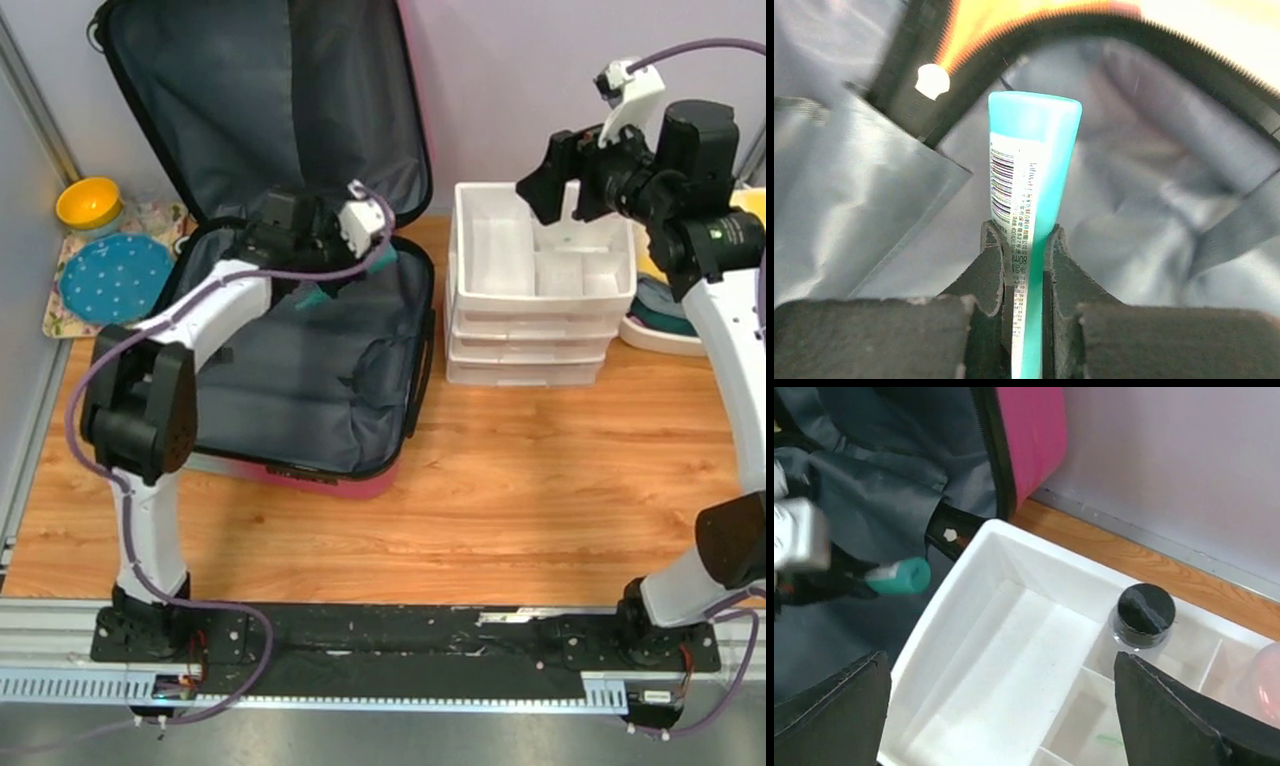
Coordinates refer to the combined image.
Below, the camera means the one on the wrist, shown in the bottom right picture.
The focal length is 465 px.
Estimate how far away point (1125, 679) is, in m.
0.136
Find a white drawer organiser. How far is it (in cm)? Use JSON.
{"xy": [981, 709], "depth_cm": 31.6}
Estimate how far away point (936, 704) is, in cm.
32.0
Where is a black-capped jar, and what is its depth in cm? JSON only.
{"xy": [1143, 616], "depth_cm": 23.6}
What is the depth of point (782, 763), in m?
0.078
